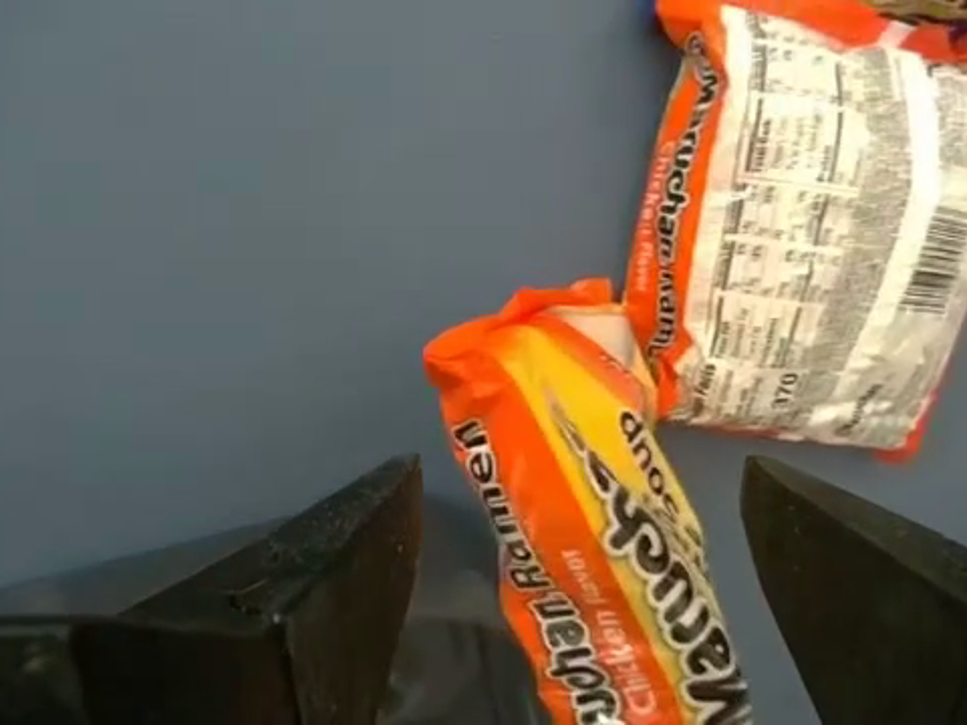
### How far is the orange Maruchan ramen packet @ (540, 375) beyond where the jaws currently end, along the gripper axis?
1.6 centimeters

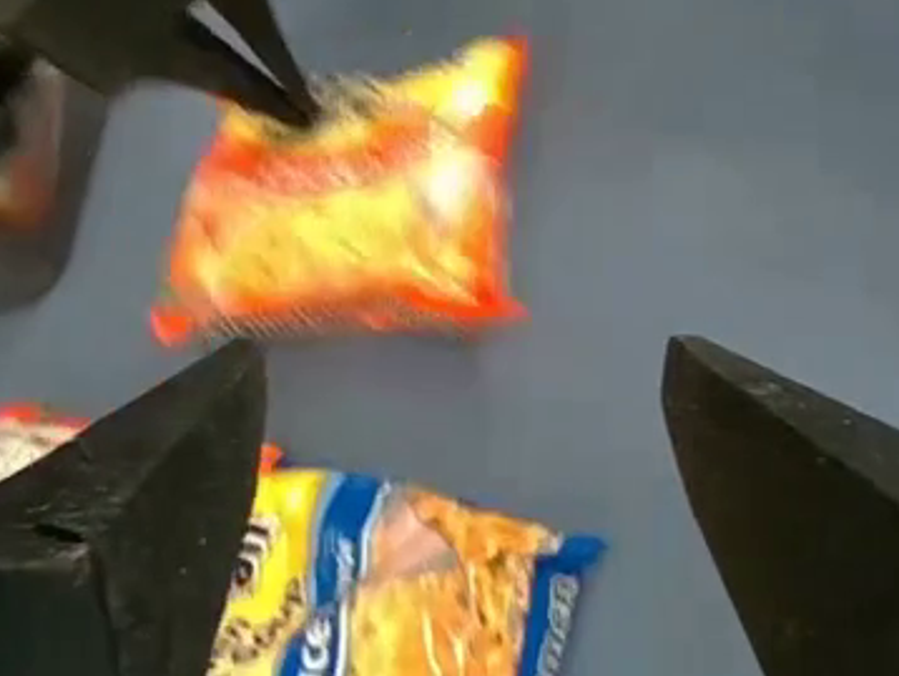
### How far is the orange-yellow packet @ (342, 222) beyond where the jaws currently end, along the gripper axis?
16.8 centimeters

